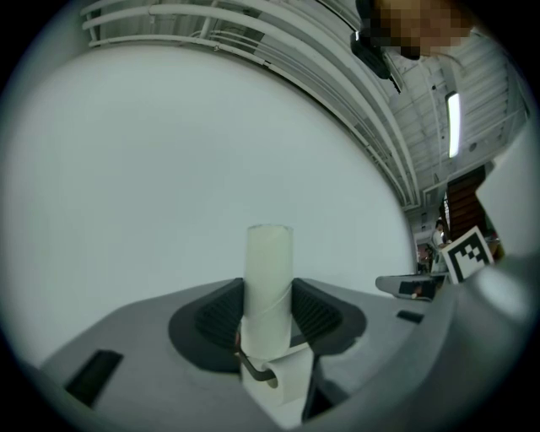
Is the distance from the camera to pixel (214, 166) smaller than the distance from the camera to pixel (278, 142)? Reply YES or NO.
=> YES
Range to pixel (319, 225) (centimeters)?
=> I'd say 38.9 cm.
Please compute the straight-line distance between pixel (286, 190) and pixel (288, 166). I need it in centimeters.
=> My estimate is 9.7 cm.
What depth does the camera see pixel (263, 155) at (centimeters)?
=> That's 36.1 cm.
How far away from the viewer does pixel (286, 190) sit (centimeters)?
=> I'd say 36.3 cm.
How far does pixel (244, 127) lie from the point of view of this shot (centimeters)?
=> Roughly 36.2 cm from the viewpoint.
